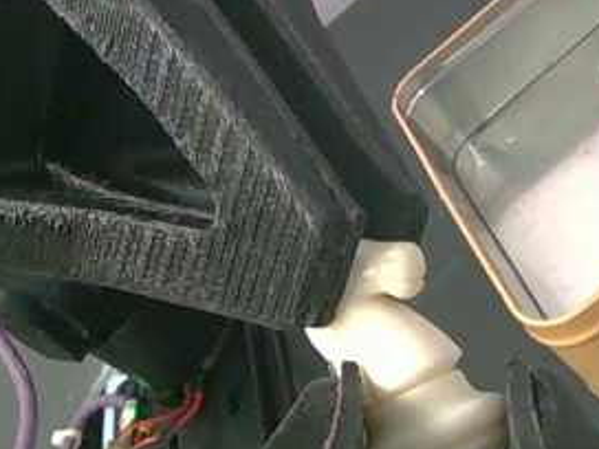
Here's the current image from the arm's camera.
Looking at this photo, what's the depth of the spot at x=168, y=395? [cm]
46.4 cm
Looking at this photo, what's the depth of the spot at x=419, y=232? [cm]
9.9 cm
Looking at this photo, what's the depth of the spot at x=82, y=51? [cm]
12.8 cm
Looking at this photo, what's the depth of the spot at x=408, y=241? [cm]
9.9 cm
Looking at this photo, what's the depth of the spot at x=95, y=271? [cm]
11.3 cm
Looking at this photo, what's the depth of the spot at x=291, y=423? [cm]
8.1 cm
